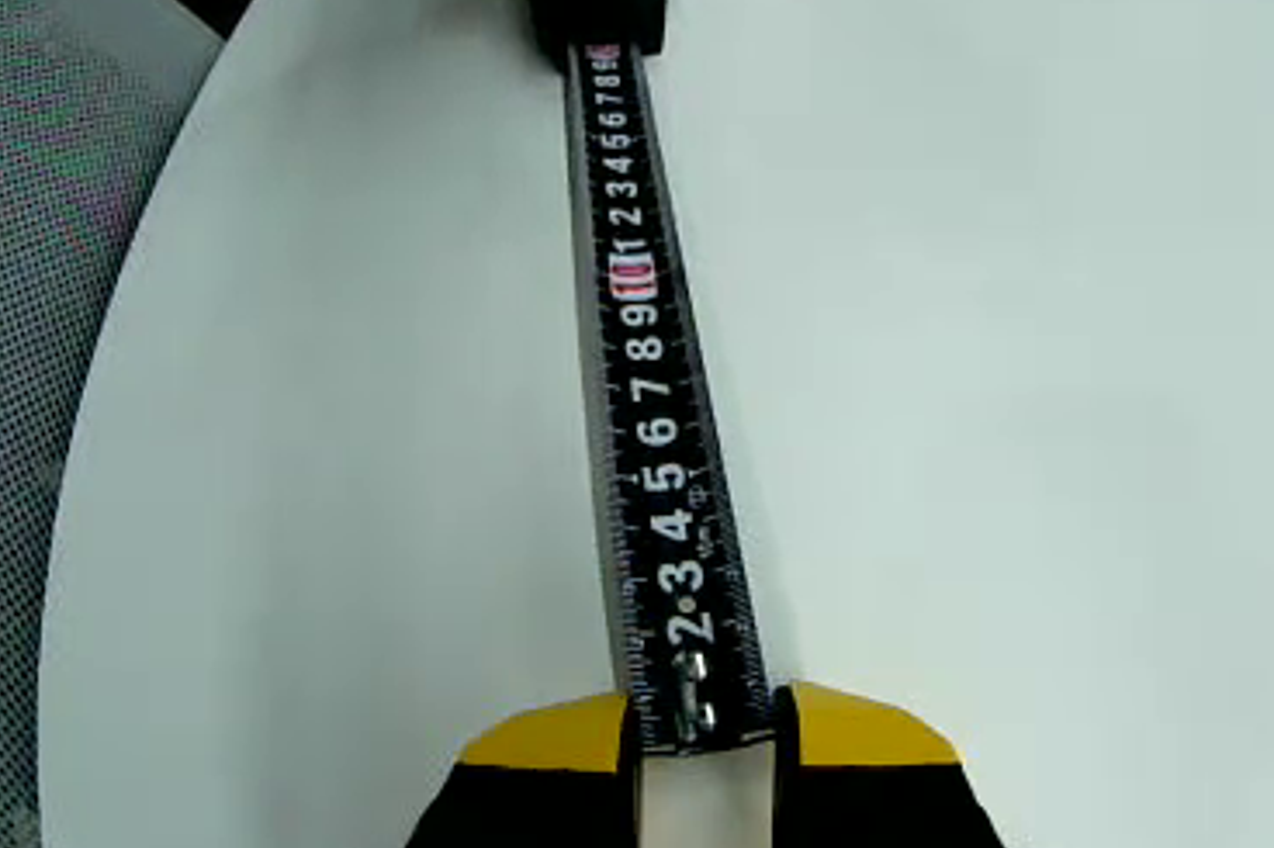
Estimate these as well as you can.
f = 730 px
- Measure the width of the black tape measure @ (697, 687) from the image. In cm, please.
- 2.3 cm
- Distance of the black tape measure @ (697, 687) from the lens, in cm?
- 11.0 cm
